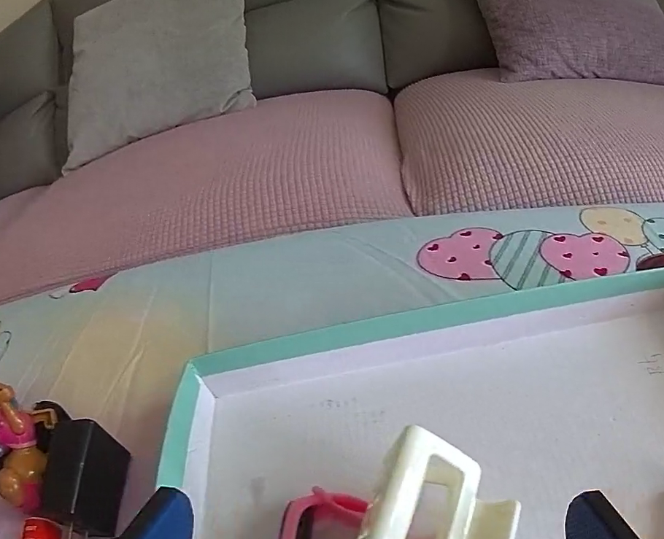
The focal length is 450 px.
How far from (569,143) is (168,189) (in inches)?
17.84

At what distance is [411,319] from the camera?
21.1 cm

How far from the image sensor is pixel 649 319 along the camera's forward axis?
0.207 m

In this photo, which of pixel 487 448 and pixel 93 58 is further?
pixel 93 58

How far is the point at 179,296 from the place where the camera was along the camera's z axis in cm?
32.2

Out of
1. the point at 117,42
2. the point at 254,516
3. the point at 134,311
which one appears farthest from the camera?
the point at 117,42

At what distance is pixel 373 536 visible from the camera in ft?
0.372

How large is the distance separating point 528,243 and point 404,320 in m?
0.130

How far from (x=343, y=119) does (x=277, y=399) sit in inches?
19.60

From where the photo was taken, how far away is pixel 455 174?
0.431 meters

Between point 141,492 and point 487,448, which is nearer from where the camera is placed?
point 487,448

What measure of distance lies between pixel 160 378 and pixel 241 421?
73 mm

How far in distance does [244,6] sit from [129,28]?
238mm

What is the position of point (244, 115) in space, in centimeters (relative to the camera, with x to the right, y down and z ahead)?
(-14.6, -25.9, 70.7)

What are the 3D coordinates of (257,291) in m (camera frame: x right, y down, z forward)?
(-0.051, 0.014, 0.303)

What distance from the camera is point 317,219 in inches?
16.31

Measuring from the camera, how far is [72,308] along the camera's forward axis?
351 mm

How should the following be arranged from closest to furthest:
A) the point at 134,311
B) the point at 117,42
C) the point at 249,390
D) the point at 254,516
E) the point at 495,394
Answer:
the point at 254,516
the point at 495,394
the point at 249,390
the point at 134,311
the point at 117,42

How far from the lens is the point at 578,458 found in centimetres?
15.7

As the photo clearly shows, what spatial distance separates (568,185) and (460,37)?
0.514 m

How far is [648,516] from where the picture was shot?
0.126 meters

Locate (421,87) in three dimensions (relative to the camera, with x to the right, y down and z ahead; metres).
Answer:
(0.155, -0.343, 0.776)

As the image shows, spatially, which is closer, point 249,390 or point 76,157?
point 249,390
